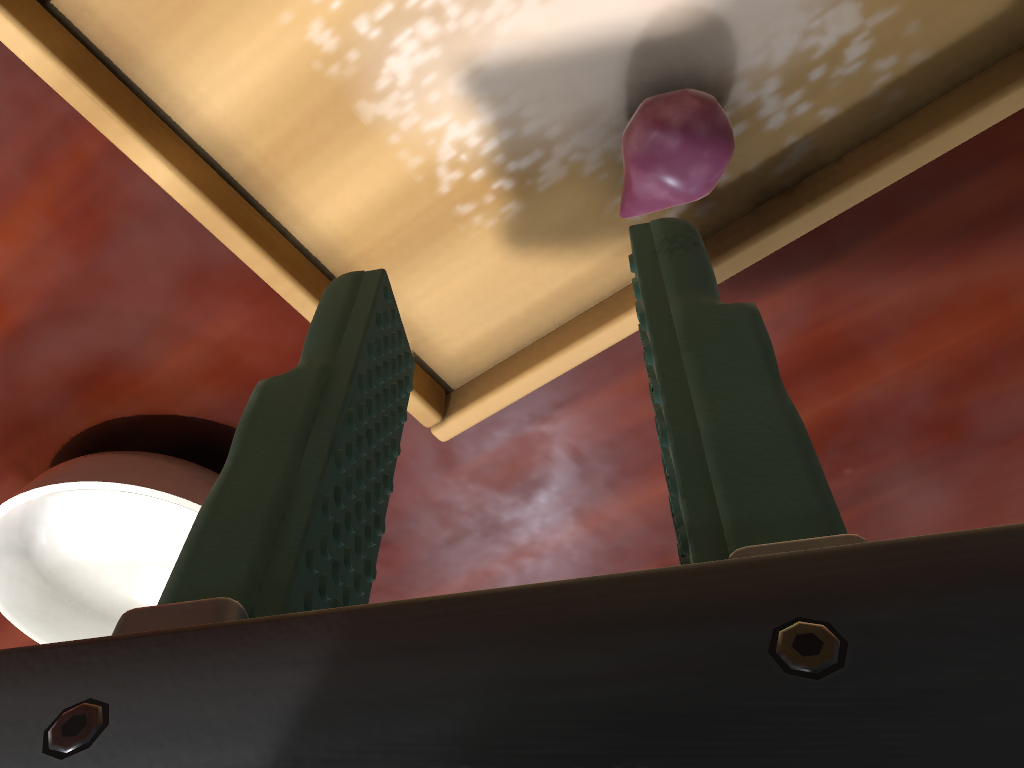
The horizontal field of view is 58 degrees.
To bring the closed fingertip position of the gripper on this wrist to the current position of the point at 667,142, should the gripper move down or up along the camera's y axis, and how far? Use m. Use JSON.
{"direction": "up", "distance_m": 0.040}

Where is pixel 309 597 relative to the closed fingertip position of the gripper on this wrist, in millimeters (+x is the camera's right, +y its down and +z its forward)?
(-22, 36, -57)

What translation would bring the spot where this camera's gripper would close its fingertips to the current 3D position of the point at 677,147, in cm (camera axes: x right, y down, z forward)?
(3.6, -3.9, 5.2)

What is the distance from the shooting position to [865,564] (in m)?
0.063

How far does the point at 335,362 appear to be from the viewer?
12.6 cm

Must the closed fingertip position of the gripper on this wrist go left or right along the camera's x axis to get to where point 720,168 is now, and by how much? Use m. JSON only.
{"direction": "right", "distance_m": 0.047}

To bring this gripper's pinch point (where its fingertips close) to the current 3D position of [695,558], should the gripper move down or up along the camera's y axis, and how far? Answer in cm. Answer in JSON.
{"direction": "down", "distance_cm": 3.0}

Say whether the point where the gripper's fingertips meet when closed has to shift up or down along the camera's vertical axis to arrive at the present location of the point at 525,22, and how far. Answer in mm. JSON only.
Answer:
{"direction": "up", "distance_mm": 68}

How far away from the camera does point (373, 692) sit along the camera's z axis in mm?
62

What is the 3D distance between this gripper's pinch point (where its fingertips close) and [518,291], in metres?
0.102

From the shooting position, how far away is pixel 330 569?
0.104m

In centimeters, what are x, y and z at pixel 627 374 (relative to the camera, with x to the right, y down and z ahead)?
(3.5, -0.3, 27.9)

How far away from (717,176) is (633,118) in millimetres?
24

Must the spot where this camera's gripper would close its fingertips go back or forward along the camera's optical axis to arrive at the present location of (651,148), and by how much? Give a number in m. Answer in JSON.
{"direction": "forward", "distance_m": 0.054}

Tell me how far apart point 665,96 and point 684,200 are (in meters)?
0.024

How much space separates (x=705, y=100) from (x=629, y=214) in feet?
0.106

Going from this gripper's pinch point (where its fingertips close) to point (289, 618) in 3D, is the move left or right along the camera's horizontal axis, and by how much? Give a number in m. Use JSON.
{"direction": "left", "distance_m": 0.018}

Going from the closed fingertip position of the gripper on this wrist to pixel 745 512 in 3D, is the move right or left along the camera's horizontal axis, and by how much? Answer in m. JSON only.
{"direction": "right", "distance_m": 0.021}

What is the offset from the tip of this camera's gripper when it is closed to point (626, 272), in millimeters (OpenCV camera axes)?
(30, -16, 97)

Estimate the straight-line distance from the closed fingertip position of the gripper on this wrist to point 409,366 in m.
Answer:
0.021
